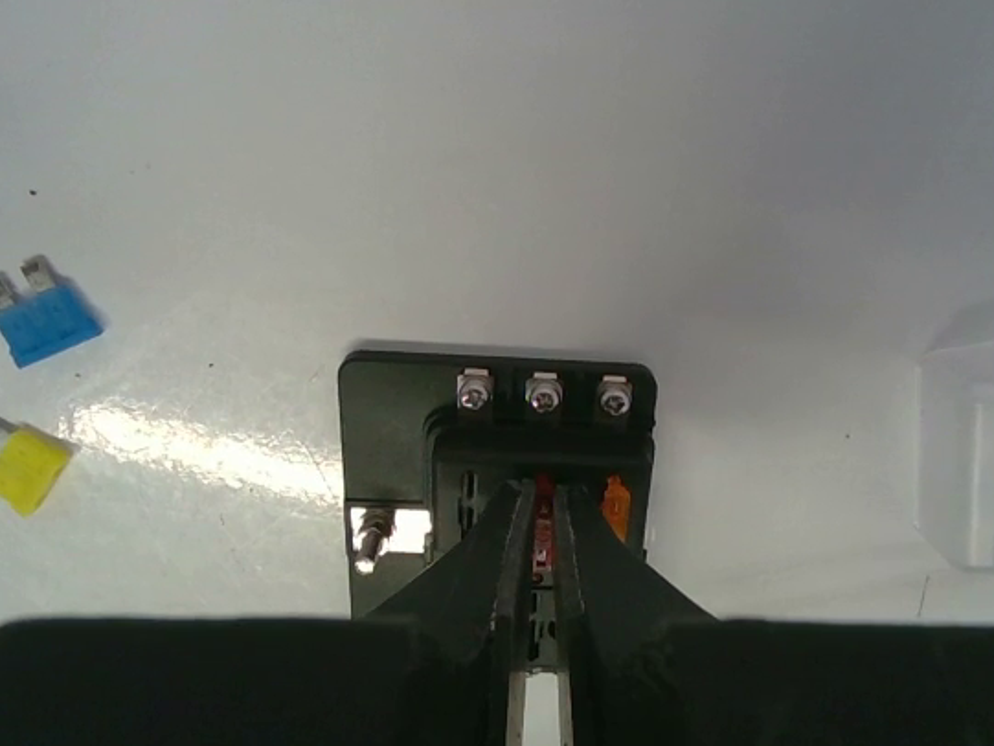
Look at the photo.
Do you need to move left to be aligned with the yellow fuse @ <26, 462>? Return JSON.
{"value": true}

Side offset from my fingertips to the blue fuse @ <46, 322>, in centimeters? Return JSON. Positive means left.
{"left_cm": 10.3}

